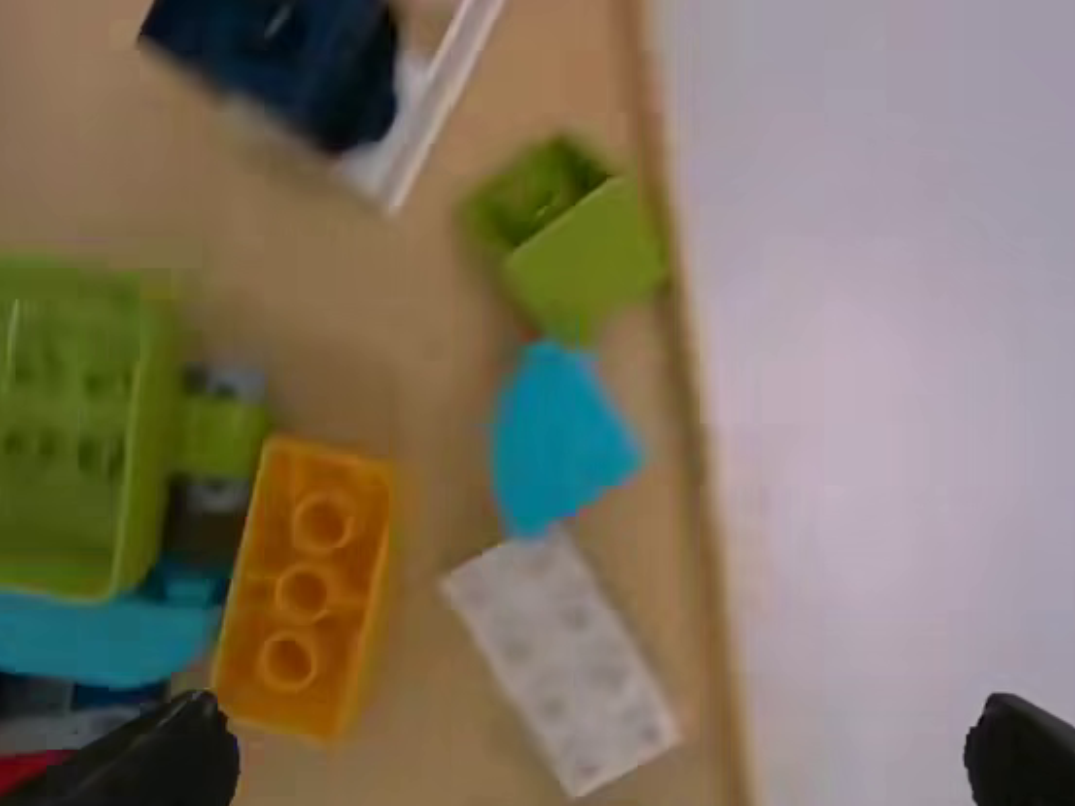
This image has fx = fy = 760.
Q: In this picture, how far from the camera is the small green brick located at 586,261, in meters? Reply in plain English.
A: By my estimate, the small green brick located at 586,261 is 0.165 m from the camera.
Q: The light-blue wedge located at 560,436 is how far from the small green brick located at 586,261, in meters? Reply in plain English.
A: A straight line from the small green brick located at 586,261 to the light-blue wedge would be 0.039 m long.
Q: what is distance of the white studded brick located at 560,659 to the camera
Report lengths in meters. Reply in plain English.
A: The white studded brick located at 560,659 has a depth from the camera of 0.188 m.
